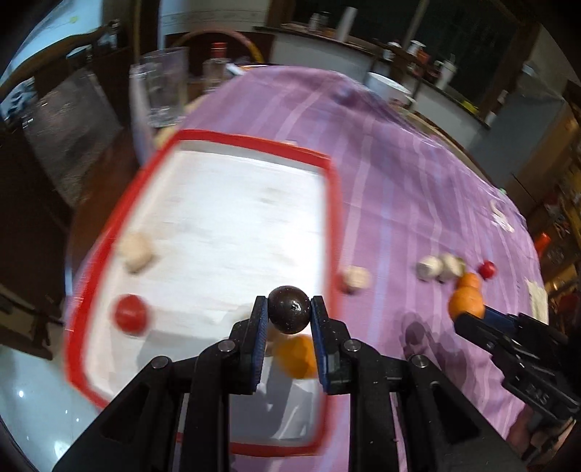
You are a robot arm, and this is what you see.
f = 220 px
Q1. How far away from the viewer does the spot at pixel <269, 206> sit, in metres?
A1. About 0.233 metres.

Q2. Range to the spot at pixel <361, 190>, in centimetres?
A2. Approximately 28.1 centimetres.

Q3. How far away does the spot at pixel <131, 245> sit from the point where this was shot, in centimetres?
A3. It's roughly 15.3 centimetres from the lens.

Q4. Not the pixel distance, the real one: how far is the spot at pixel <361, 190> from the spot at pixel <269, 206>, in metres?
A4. Estimated: 0.131 metres.

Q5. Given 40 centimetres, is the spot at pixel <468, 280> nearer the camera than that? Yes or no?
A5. yes

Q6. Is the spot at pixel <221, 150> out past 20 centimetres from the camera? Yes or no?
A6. yes

